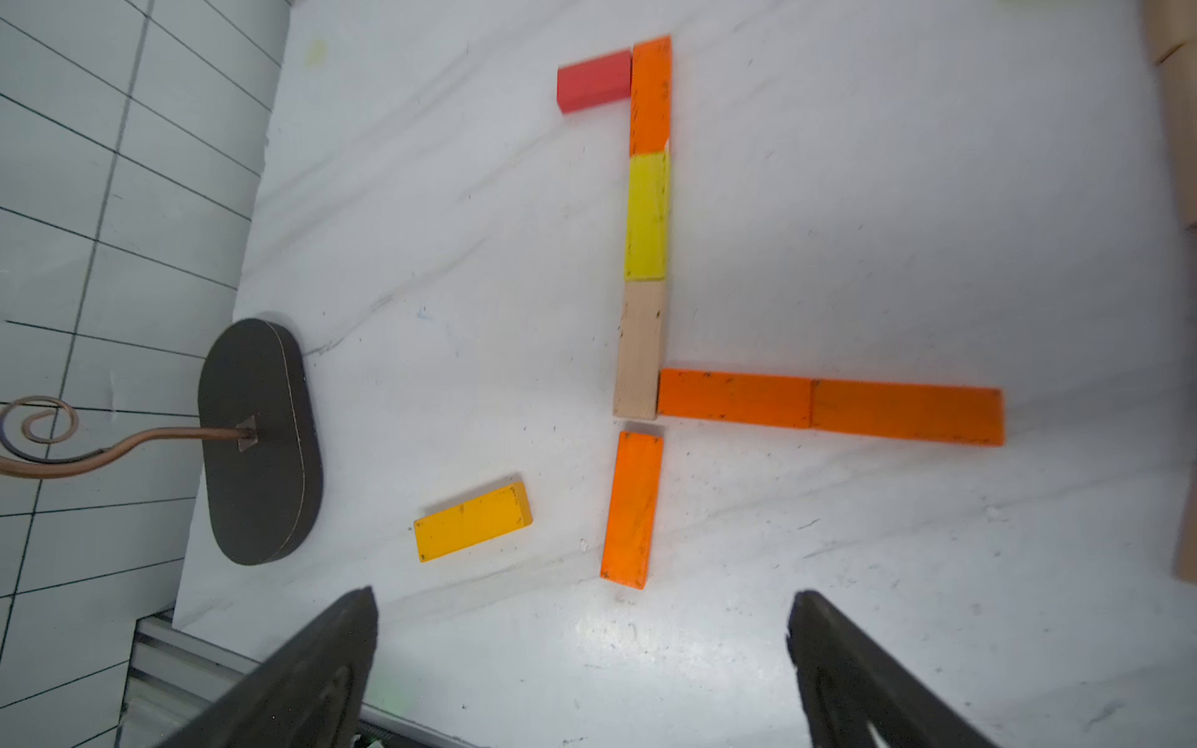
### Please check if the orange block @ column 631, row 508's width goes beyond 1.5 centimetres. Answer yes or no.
yes

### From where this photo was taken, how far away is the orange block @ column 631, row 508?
10.6 inches

